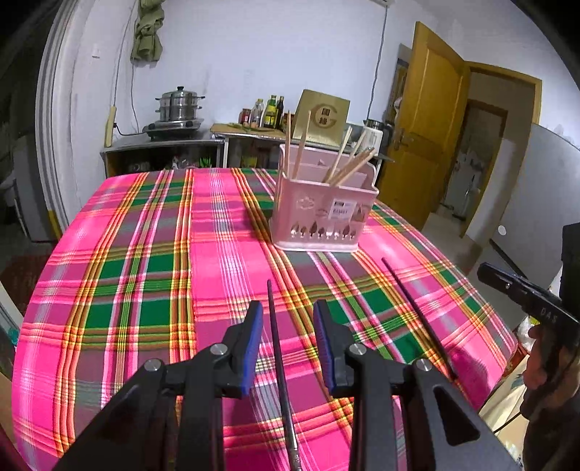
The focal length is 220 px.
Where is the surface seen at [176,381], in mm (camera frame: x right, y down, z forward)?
(-39, 47, 62)

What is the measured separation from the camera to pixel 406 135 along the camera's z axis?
4.305 feet

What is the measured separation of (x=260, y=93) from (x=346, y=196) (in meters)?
1.45

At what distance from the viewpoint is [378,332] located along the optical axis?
0.778 ft

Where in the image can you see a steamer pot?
(178,105)

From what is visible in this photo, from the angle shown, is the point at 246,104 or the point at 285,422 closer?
the point at 285,422

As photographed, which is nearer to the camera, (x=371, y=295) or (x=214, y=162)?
(x=371, y=295)

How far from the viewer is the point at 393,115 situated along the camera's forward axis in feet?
4.95

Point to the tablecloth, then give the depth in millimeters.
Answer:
(145, 272), 245 millimeters

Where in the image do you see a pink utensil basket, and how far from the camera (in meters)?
(323, 214), 0.314 meters

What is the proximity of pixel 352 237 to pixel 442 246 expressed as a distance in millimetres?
2371

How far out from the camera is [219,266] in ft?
0.92

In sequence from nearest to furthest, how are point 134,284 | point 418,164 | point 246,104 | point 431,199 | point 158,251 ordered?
1. point 134,284
2. point 158,251
3. point 246,104
4. point 418,164
5. point 431,199

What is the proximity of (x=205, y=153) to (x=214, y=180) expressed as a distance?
0.75m

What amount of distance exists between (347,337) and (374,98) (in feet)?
6.57

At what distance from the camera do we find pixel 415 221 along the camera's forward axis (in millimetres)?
1919

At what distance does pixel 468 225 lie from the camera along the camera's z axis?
2.34 meters

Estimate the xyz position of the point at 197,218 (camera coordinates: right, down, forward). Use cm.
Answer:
(-15.5, -5.4, 36.6)

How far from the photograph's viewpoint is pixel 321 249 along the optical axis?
1.144ft

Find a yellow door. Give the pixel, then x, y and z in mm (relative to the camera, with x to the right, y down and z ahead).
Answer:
[424, 120], at (1064, -996, 1262)

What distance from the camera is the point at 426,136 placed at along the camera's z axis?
135.4 centimetres
